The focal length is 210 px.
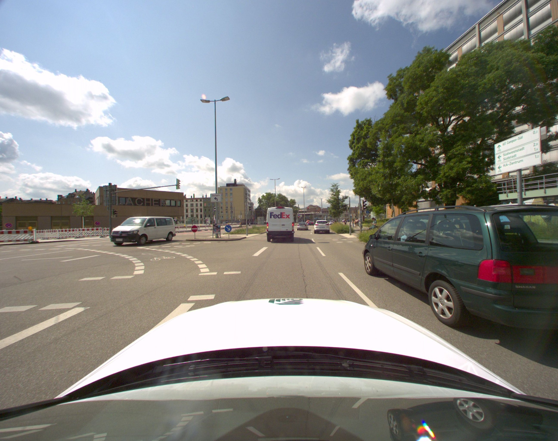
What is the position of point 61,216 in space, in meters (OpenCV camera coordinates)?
(-31.79, -0.40, 30.03)

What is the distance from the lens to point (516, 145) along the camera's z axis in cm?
469

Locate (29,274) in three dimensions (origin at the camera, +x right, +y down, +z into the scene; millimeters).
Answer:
(-7582, 1623, 6247)

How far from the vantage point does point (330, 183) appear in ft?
101

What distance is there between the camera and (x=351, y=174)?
3093 cm

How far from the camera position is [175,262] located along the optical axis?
25.7 feet

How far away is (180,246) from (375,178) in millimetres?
12480

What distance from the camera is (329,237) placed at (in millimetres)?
19475

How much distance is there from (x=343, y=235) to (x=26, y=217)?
1617 inches

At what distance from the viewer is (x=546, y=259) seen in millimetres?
1998

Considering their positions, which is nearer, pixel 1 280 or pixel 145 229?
pixel 1 280

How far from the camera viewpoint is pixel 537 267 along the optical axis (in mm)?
2050

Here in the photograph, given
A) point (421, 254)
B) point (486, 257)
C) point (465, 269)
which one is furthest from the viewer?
point (421, 254)

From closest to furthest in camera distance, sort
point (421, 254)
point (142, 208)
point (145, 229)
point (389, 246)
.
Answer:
point (421, 254), point (389, 246), point (145, 229), point (142, 208)

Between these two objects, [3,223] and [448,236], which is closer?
[448,236]

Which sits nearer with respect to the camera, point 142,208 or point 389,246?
point 389,246

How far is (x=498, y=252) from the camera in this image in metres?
2.34

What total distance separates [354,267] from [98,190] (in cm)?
4127

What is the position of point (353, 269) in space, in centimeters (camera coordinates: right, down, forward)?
(224, 156, 661)

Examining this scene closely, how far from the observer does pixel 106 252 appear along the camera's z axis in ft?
35.9

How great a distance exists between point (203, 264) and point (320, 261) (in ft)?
14.0

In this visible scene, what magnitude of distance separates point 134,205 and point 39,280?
3653 cm

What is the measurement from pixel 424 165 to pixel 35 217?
4969 cm
